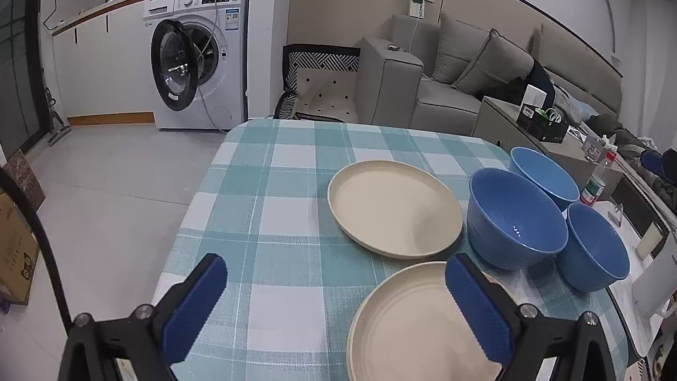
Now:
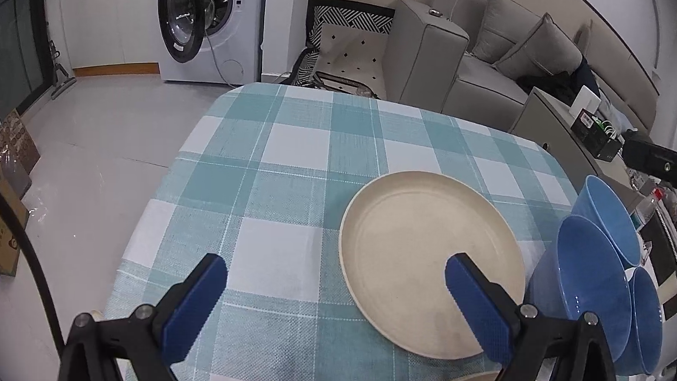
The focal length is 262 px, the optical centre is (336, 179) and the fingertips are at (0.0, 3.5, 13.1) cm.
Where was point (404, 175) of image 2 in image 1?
[367, 164]
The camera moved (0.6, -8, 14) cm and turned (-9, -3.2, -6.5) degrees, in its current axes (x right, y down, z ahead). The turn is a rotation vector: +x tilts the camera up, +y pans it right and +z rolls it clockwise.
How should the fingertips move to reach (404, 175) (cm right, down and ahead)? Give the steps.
In image 1: (367, 164)
Lens distortion: small
Without the rotation = (367, 164) rotated by (9, 3.2, 6.5) degrees = (387, 126)
Disparity in y = 126 - 175 = -49 px
Pixels from centre = 126 - 179 = -53 px
Depth = (focal length × move down - pixels from centre × move ahead) / disparity = (262 × (-8) - (-53) × 14) / (-49) = (-2096 - (-742)) / (-49) = -1354 / (-49) = 27.6 cm
Right of the camera ≈ 7.4 cm
Down from the camera ≈ -0.4 cm
From the fingertips = (right, down, depth) - fingertips = (7.4, -0.4, 27.6) - (0.0, 3.5, 13.1) = (7.4, -3.9, 14.5) cm
Between the fingers? no
